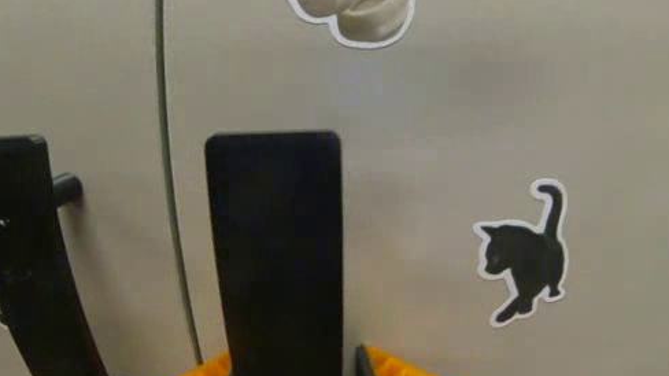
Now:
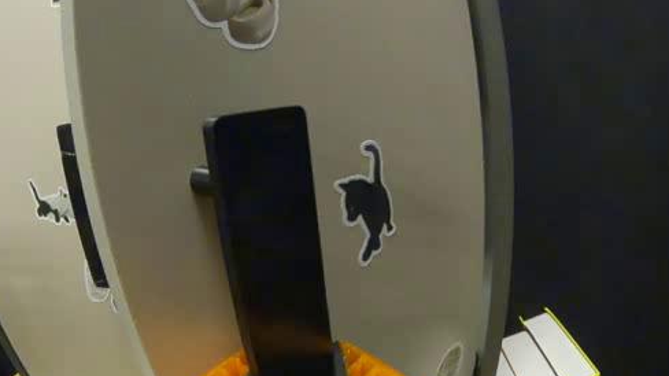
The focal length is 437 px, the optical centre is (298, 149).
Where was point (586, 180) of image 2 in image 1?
hidden
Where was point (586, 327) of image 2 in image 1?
hidden
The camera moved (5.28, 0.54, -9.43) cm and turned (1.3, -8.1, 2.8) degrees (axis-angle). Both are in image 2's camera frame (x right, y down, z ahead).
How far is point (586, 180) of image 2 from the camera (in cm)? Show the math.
Match in image 1: hidden, so can't triangulate
Depth ~ 66.4 cm
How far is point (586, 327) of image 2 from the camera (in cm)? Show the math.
Match in image 1: hidden, so can't triangulate
Depth ~ 68.4 cm
